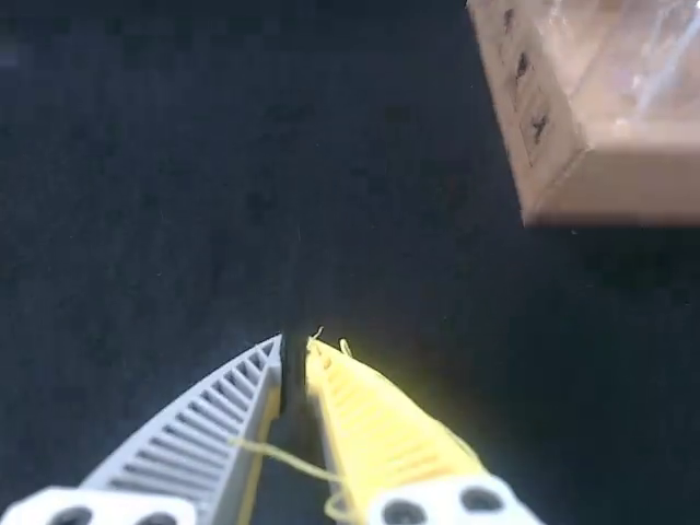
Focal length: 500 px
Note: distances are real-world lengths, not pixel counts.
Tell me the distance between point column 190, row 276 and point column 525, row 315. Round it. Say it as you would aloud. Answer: five inches
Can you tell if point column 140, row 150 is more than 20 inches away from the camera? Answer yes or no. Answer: no
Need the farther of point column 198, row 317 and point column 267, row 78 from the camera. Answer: point column 267, row 78
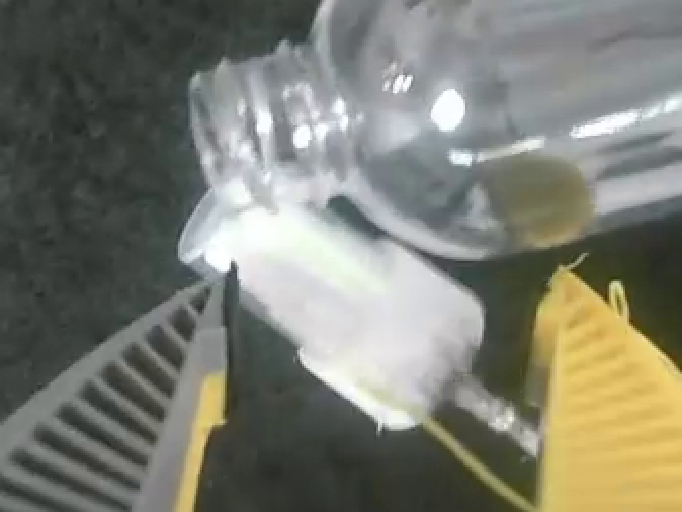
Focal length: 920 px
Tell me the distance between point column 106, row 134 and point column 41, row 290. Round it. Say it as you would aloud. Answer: one inch
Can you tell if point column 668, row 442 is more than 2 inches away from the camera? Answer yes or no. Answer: yes
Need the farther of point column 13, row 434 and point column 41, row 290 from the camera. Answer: point column 41, row 290
